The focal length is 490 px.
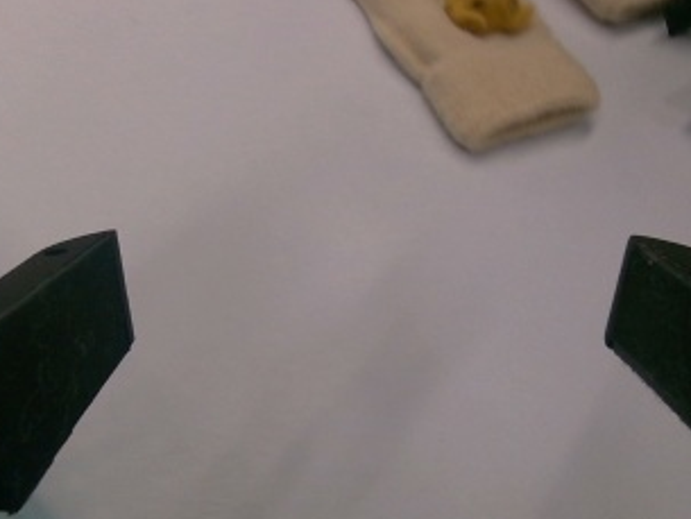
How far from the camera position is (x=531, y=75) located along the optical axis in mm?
232

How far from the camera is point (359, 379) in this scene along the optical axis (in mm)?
183

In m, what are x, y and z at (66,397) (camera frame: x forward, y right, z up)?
(0.065, -0.037, -0.019)

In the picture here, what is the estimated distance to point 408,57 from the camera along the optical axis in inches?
10.10

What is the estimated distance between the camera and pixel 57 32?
0.293 m

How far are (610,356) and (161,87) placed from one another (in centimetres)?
25.3

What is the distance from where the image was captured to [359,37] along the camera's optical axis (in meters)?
0.284

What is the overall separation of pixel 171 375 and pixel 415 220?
119 millimetres

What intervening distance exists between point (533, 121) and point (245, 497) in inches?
7.85

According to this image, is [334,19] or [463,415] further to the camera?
[334,19]

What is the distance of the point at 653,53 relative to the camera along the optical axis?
273mm

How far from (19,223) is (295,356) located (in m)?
0.144

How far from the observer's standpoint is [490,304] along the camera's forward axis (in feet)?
0.648

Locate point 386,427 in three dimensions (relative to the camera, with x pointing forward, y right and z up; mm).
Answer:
(174, 14, -60)

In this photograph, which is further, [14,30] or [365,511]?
[14,30]

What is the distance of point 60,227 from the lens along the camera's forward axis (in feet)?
0.715

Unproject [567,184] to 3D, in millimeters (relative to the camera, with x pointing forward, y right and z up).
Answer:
(225, 101, 34)

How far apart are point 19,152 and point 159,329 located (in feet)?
0.431

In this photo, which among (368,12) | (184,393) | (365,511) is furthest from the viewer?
(368,12)

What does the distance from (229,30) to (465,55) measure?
0.463 ft

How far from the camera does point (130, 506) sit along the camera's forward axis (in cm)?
16.0

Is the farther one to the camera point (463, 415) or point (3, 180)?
point (3, 180)

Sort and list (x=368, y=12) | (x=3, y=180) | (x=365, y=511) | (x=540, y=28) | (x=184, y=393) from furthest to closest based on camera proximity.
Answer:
(x=368, y=12)
(x=540, y=28)
(x=3, y=180)
(x=184, y=393)
(x=365, y=511)
